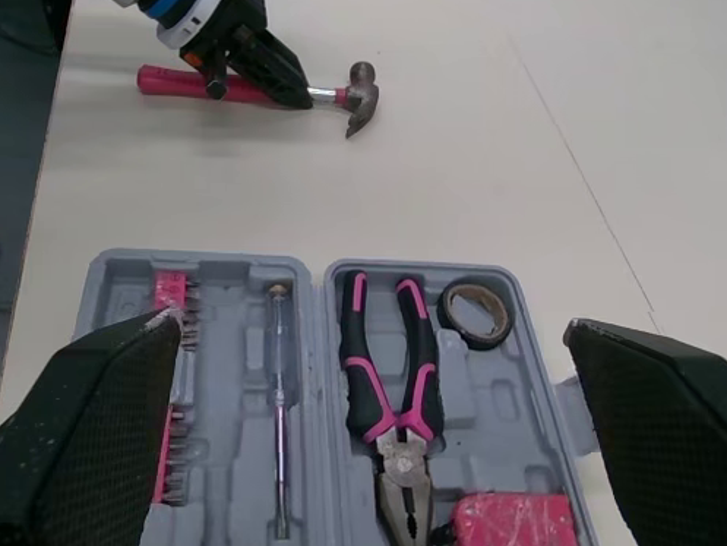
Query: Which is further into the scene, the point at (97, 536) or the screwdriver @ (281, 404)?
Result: the screwdriver @ (281, 404)
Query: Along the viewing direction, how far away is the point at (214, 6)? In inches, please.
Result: 14.4 in
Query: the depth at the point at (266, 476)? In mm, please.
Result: 254 mm
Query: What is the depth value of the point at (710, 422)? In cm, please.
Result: 6.6 cm
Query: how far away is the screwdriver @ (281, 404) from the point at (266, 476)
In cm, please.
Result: 3.6 cm
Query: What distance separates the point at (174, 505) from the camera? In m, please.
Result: 0.243 m
